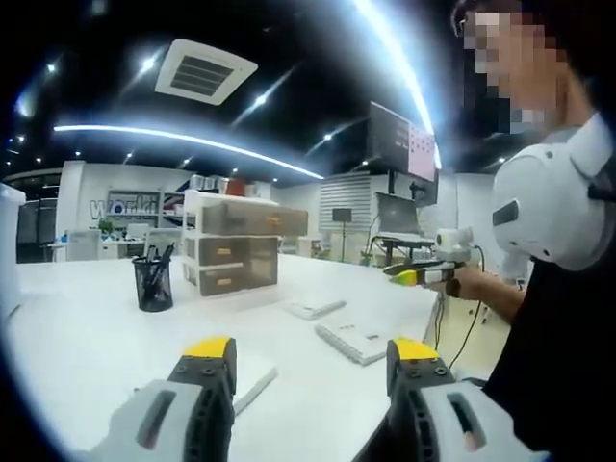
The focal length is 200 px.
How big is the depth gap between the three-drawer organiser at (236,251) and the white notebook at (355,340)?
7.7 inches
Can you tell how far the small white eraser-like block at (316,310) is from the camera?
14.5 inches
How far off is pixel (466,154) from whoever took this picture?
118.3 inches
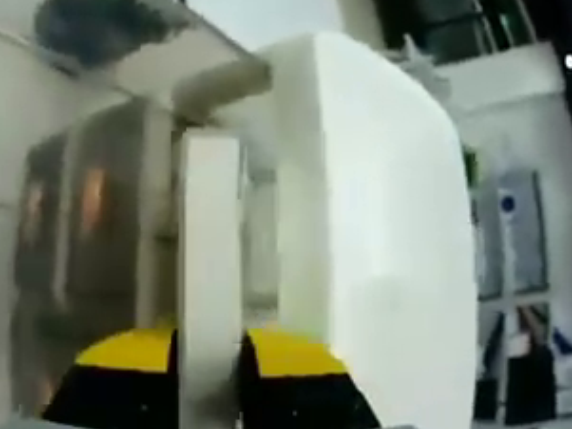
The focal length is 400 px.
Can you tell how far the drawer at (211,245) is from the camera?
4.0 inches
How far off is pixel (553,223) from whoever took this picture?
163.7 inches
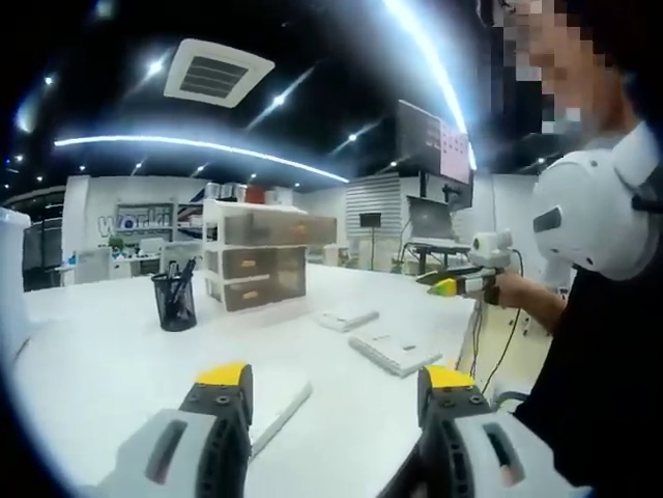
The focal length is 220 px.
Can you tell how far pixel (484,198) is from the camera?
143.6 inches
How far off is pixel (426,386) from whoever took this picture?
3.5 inches
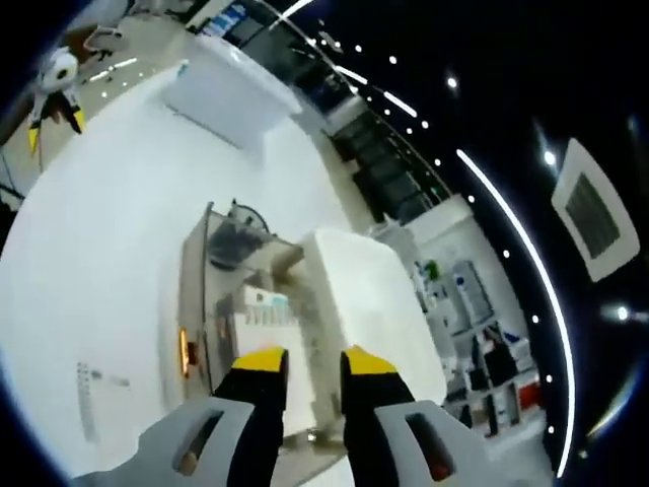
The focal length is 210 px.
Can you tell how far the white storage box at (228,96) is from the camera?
18.0 inches
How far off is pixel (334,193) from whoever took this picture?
50.0 inches
